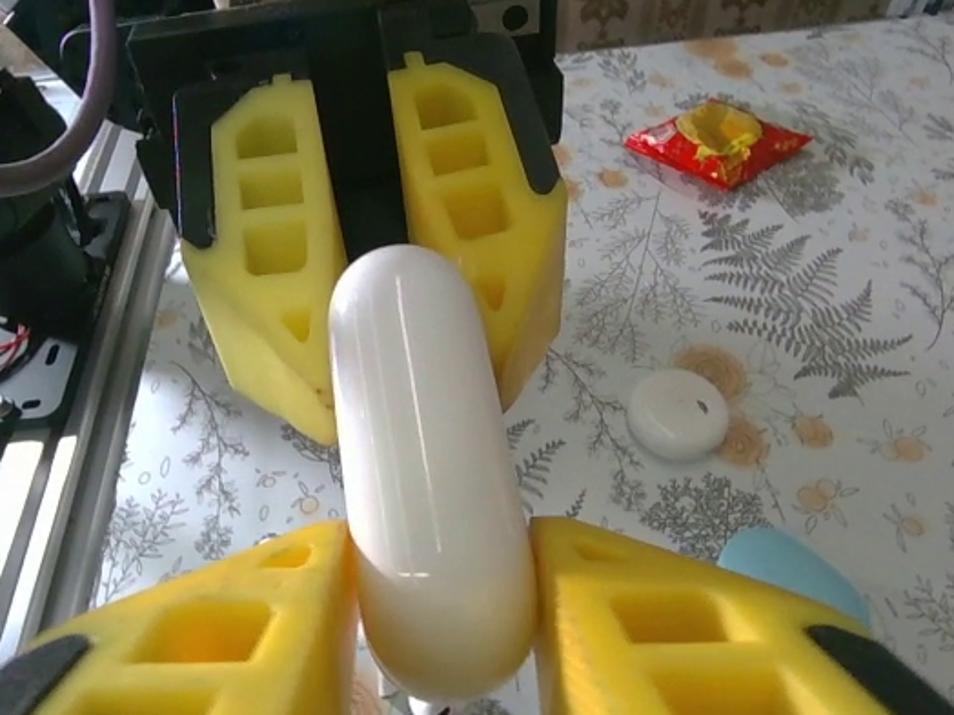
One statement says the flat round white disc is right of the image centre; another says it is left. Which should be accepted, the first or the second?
the first
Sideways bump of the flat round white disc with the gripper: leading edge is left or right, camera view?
right
